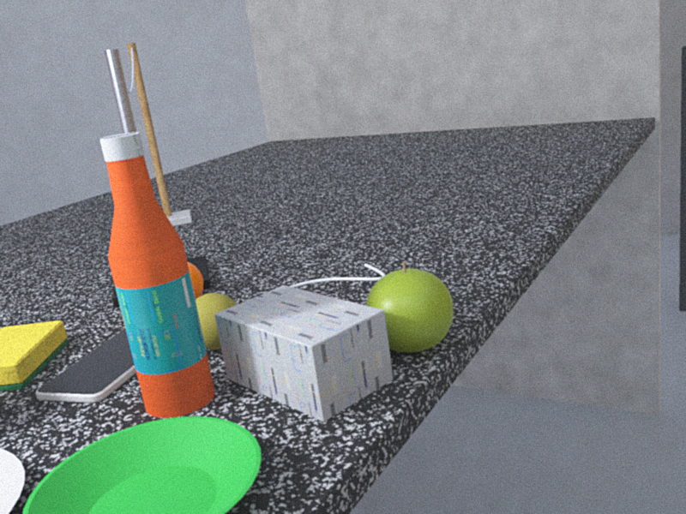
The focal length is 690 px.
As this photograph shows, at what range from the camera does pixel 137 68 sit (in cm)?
120.1

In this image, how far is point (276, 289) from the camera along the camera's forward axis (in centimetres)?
64.6

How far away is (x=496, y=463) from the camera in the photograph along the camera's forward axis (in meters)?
1.83

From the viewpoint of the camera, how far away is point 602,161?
1.30 metres

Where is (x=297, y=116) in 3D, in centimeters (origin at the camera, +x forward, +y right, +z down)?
(223.6, -14.9, -45.6)

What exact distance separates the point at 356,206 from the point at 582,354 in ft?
3.60

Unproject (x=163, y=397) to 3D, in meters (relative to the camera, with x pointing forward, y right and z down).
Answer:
(0.566, -0.148, 0.116)

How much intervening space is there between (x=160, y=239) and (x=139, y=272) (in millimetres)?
31

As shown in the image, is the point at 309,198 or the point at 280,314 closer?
the point at 280,314

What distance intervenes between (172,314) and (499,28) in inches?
60.45

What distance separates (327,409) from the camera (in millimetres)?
531

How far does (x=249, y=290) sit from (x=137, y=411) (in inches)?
11.31

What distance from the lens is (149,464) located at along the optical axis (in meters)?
0.50

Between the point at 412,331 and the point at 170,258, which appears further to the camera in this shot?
the point at 412,331

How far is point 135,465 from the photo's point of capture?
49.4 centimetres

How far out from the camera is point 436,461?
1.88 metres

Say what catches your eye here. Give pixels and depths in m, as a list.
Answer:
- bottle (154,289): 0.539 m
- phone (93,373): 0.657 m
- sponge (28,352): 0.681 m
- box (306,349): 0.518 m
